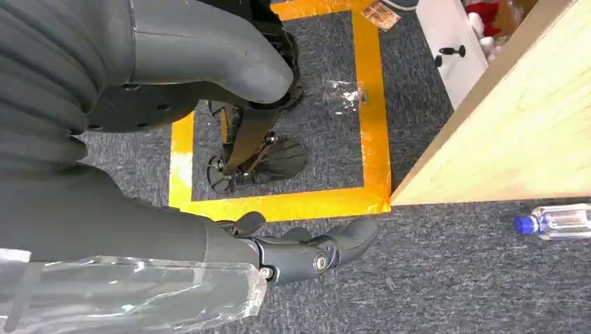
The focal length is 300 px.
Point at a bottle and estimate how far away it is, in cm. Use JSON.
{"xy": [559, 222], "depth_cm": 55.7}
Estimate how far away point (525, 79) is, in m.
0.156
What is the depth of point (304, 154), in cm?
71.1
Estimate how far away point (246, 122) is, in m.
0.402
